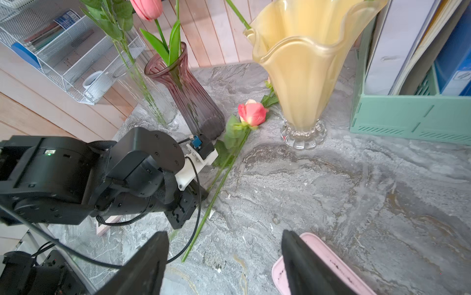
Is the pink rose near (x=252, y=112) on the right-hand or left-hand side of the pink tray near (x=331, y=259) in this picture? left
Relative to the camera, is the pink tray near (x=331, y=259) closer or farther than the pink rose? closer
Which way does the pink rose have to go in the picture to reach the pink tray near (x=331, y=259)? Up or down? down
